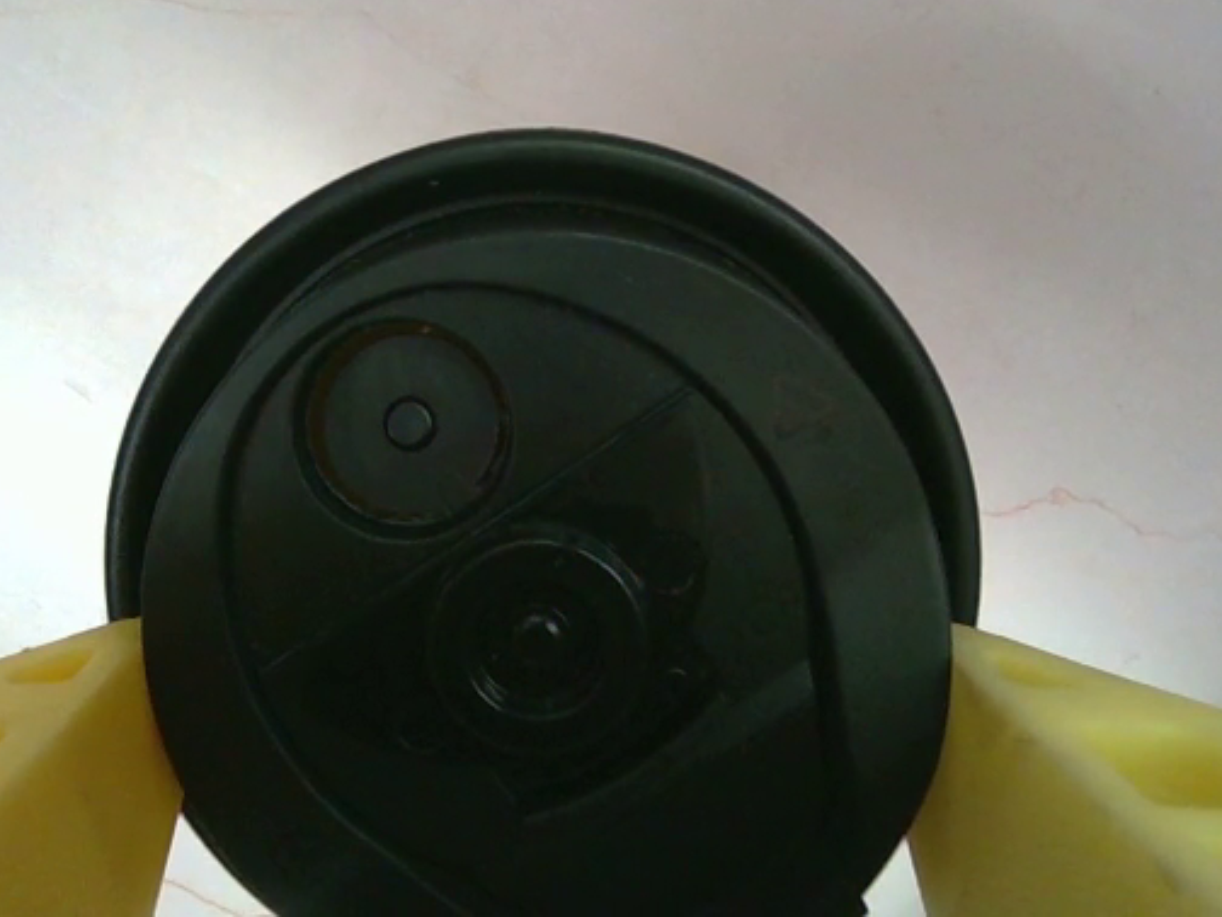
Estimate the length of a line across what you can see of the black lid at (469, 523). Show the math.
Physical span ~ 8.5 cm
Endpoints: (109, 526), (972, 520)
Span in pixels = sqrt((972 - 109)**2 + (526 - 520)**2) = 863 px
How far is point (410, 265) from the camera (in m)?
0.083
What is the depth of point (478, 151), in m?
0.093
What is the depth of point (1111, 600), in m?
0.216
